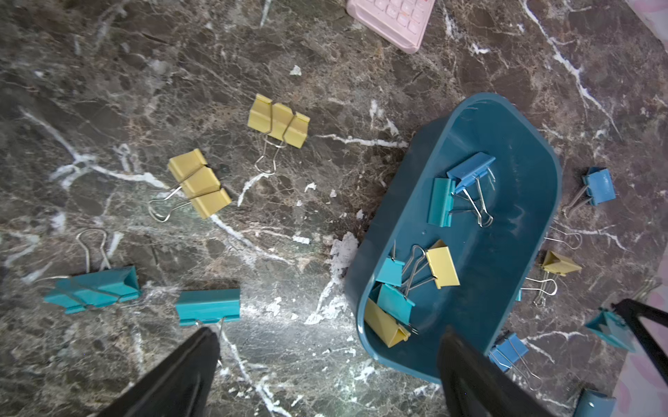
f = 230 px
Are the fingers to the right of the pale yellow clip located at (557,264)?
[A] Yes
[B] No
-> [B]
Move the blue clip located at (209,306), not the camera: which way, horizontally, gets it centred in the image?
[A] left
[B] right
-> [B]
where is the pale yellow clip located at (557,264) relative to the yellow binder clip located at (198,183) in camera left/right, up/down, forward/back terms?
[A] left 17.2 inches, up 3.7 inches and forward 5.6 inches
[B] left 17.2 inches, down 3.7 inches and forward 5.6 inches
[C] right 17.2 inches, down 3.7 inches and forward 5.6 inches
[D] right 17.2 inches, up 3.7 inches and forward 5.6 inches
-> [C]
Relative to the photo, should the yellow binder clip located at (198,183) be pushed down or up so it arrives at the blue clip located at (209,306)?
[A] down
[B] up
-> [A]
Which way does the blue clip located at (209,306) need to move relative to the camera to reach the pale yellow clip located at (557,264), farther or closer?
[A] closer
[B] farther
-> [B]
